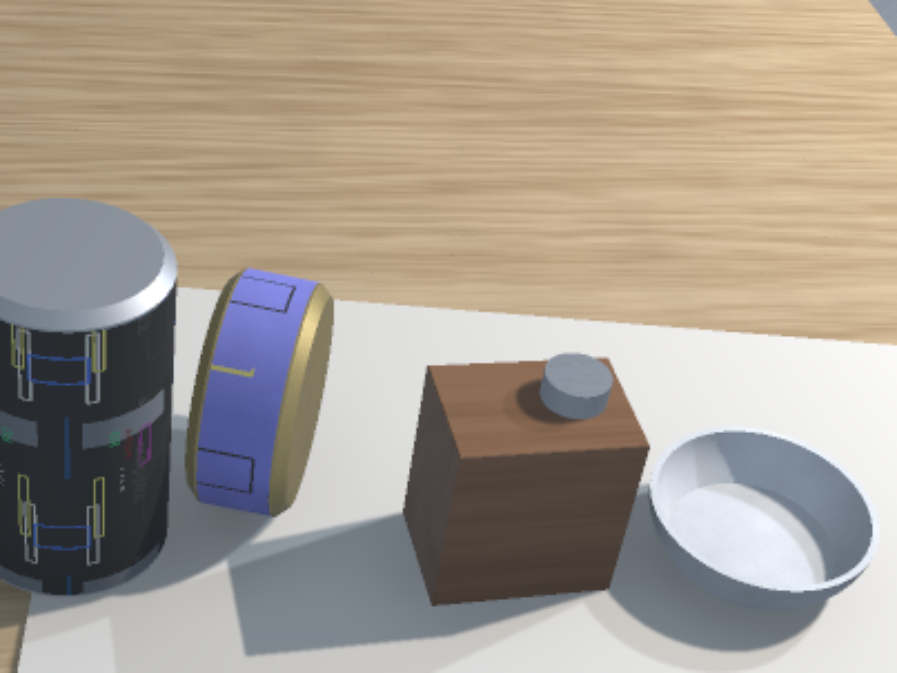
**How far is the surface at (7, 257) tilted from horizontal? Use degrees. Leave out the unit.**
0

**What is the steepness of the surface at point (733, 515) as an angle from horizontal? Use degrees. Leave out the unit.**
0

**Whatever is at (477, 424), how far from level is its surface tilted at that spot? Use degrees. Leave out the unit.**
0

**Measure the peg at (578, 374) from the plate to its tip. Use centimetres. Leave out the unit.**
1.0

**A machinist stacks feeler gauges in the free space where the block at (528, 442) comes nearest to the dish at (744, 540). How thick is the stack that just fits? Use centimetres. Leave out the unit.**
1.8

